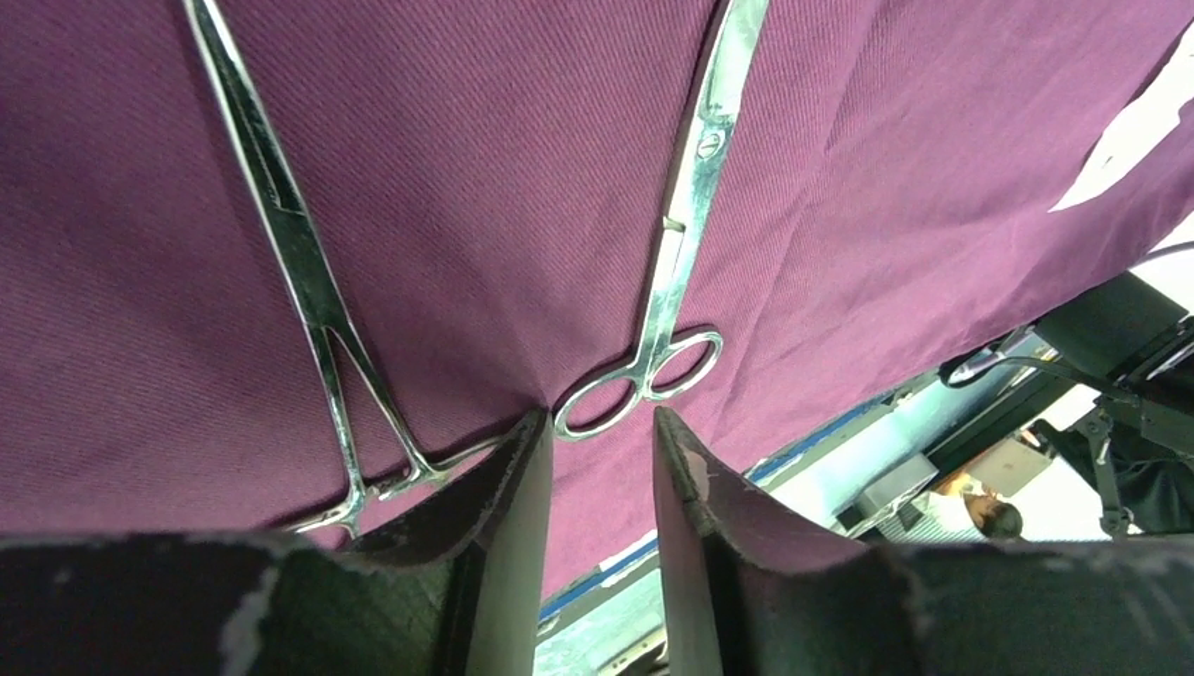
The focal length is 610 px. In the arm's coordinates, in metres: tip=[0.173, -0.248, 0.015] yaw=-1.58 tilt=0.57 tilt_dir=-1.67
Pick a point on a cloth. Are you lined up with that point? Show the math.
Cloth: at (475, 116)
Where the gripper would land: (586, 399)
Gap right in the image ≈ -0.015 m
Gap up in the image ≈ 0.086 m
Image right, in the arm's axes = (cos(yaw), sin(yaw)) = (cos(-1.58), sin(-1.58)) = (-0.009, -1.000)
Image up, in the arm's axes = (-sin(yaw), cos(yaw)) = (1.000, -0.009)
Move = gap right × image right + gap up × image up = -0.015 × (-0.009, -1.000) + 0.086 × (1.000, -0.009) = (0.086, 0.014) m
New position = tip + move = (0.173, -0.248) + (0.086, 0.014) = (0.259, -0.234) m
Distance to move = √(0.086² + 0.014²) = 0.087 m
Lined up (within 0.02 m)? 0.087 ≥ 0.02, so no
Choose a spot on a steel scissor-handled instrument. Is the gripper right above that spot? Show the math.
Steel scissor-handled instrument: at (727, 49)
Where the gripper would land: (586, 399)
Gap right in the image ≈ 0.026 m
Gap up in the image ≈ 0.083 m
Image right, in the arm's axes = (cos(yaw), sin(yaw)) = (cos(-1.58), sin(-1.58)) = (-0.009, -1.000)
Image up, in the arm's axes = (-sin(yaw), cos(yaw)) = (1.000, -0.009)
Move = gap right × image right + gap up × image up = 0.026 × (-0.009, -1.000) + 0.083 × (1.000, -0.009) = (0.083, -0.027) m
New position = tip + move = (0.173, -0.248) + (0.083, -0.027) = (0.256, -0.275) m
Distance to move = √(0.083² + (-0.027)²) = 0.087 m
Lined up (within 0.02 m)? 0.087 ≥ 0.02, so no
